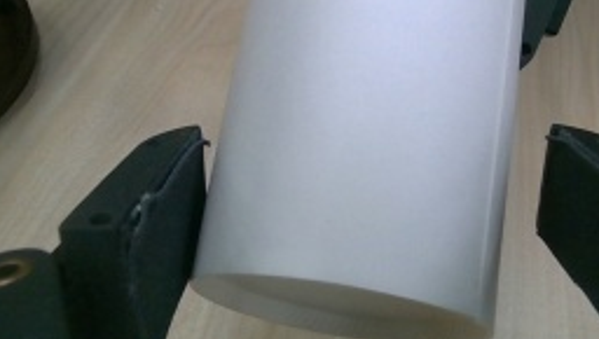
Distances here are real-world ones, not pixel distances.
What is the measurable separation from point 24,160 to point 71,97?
0.097ft

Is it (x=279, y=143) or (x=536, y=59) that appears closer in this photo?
(x=279, y=143)

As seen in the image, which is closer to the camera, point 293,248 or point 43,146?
point 293,248

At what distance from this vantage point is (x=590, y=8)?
11.14 inches

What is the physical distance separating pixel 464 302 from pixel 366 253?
0.062 feet

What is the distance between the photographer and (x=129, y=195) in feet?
0.234

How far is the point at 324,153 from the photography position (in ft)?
0.279

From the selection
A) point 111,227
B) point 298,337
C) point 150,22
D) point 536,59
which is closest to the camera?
point 111,227

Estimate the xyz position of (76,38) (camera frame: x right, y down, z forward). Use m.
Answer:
(-0.091, -0.054, 0.207)

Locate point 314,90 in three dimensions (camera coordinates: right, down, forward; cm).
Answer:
(0.3, -1.4, 8.8)

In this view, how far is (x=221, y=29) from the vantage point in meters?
0.224

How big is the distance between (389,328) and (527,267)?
114 millimetres

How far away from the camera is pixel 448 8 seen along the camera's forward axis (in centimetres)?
8.9

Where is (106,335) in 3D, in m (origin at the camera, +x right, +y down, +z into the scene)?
(-0.026, 0.022, 0.071)

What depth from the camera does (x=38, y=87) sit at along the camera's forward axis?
19.4 cm

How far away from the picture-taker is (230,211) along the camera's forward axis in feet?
0.269

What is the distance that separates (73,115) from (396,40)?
14.5cm

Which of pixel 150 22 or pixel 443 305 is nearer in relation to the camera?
pixel 443 305

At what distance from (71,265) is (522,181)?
0.625 feet

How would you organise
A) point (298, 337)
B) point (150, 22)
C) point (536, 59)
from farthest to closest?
point (536, 59), point (150, 22), point (298, 337)

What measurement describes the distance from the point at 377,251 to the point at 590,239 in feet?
0.116

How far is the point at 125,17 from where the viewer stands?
217 millimetres

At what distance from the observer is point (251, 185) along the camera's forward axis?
3.56 inches
